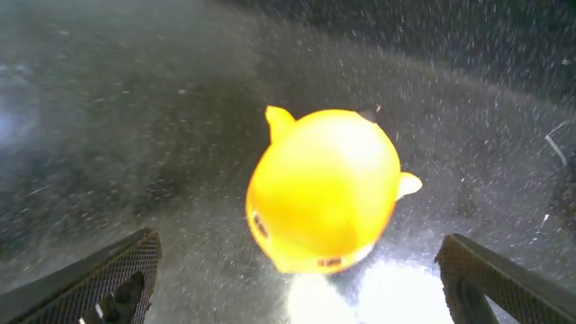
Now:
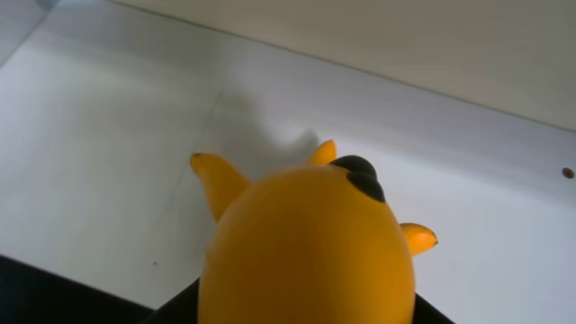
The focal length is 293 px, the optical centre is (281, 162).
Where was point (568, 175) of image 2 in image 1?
out of view
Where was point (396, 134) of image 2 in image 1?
out of view
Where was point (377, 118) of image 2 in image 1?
out of view
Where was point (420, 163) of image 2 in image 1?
out of view
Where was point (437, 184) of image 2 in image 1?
out of view
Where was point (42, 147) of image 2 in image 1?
out of view
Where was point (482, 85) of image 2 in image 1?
out of view
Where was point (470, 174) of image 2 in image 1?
out of view
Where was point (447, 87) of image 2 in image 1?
out of view
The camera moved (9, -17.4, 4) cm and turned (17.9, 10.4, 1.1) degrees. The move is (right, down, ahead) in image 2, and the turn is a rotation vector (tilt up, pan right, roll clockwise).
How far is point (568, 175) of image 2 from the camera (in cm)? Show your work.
Match in image 1: out of view, so can't triangulate
Depth: about 19.5 cm
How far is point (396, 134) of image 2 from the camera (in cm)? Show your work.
Match in image 1: out of view, so can't triangulate
Depth: about 20.2 cm
